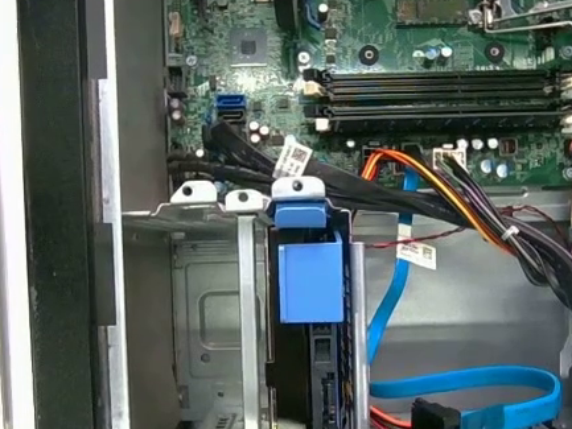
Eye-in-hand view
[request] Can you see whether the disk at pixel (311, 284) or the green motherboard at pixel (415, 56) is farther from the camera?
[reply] green motherboard
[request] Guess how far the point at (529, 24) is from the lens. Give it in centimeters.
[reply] 31.5
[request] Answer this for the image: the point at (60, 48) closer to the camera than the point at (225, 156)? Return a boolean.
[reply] true
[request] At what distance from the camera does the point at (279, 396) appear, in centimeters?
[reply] 17.5
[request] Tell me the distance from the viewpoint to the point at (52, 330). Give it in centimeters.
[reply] 15.7
